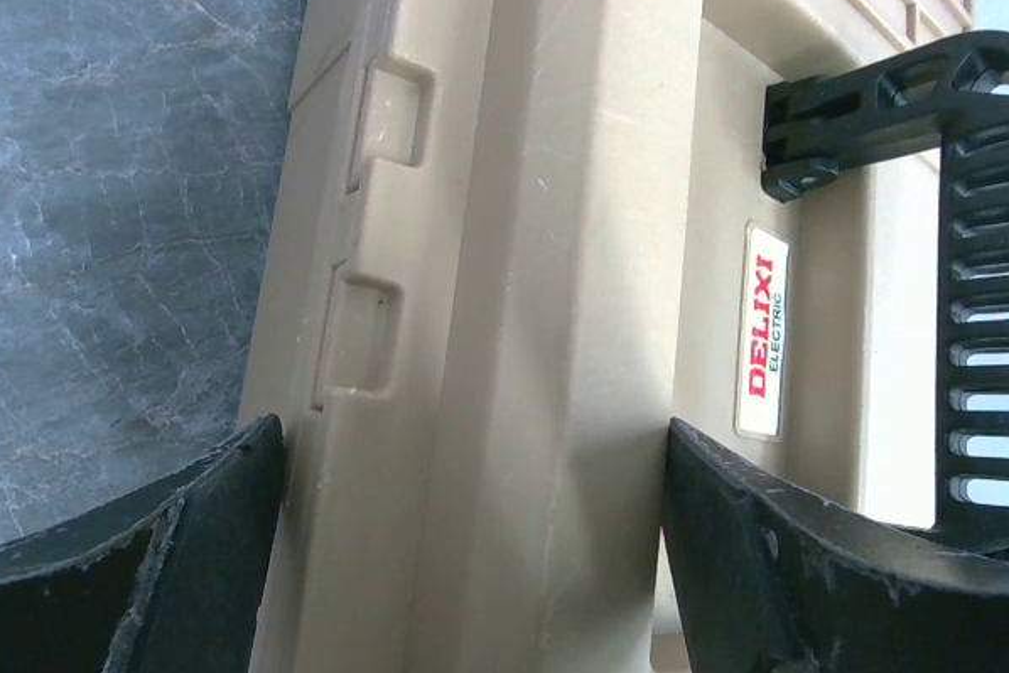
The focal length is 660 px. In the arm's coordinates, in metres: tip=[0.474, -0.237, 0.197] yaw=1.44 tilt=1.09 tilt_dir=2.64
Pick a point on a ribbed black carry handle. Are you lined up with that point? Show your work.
Ribbed black carry handle: pixel (923, 98)
Where the gripper would land if lowered vertically: (473, 439)
Error right in the picture ≈ 0.158 m
Error up in the picture ≈ 0.113 m
Picture right, in the arm's axes = (cos(yaw), sin(yaw)) = (cos(1.44), sin(1.44)) = (0.130, 0.991)
Picture up, in the arm's axes = (-sin(yaw), cos(yaw)) = (-0.991, 0.130)
Move = error right * picture right + error up * picture up = 0.158 * (0.130, 0.991) + 0.113 * (-0.991, 0.130) = (-0.091, 0.171) m
New position = tip + move = (0.474, -0.237) + (-0.091, 0.171) = (0.383, -0.066) m
Length of the move = sqrt((-0.091)^2 + 0.171^2) = 0.194 m
Lined up (within 0.02 m)? 0.194 >= 0.02, so no
